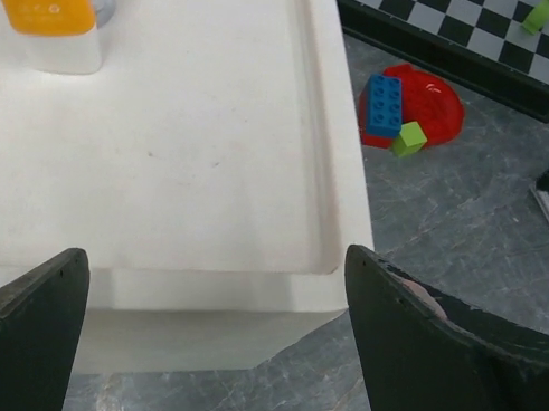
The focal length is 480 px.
which one is more distant point x=529, y=353 or point x=368, y=65 Point x=368, y=65
Check whether the distance from the camera to point x=91, y=86 is below 500 millimetres. Yep
Work out how far point x=331, y=128 is from the camera's viewpoint. 221 millimetres
Is point x=325, y=3 further away from the camera than point x=130, y=334? Yep
